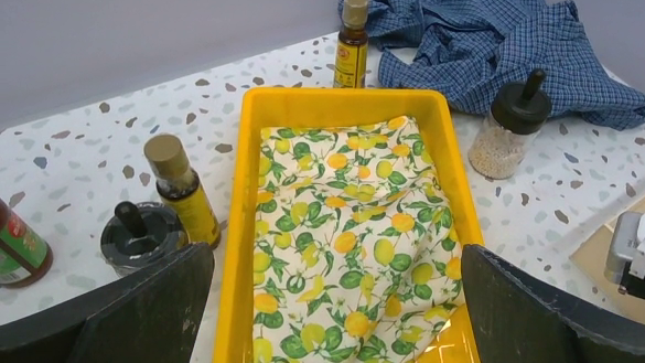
How far is it from the fingertips to the lemon-print cloth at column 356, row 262? Tell me briefly.

That's about 0.256 m.

The black-lidded jar at column 520, row 108 sits on which side of the fingers, left or right? Tell me briefly.

It's right for the black-lidded jar at column 520, row 108.

What's the fingertip-to-target distance if the target is the yellow-capped amber bottle at column 351, row 55? Tell me briefly.

The gap is 0.418 m.

Depth estimate for the black-lidded jar at column 520, row 108, please. Tell me briefly.

About 0.464 m.

